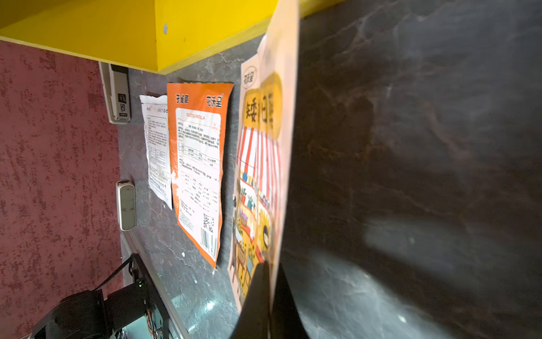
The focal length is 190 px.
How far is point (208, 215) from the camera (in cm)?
19.6
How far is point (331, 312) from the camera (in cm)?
11.1
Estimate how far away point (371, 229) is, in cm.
9.2
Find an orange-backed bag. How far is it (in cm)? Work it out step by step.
Pixel: (196, 101)
Opposite edges: (200, 83), (200, 251)
Span in pixels = 251 - 83 = 168 px
True span ≈ 17.1 cm
Distance from the camera = focal length · true span / span in pixels = 190 · 17.1 / 168 = 19.3 cm
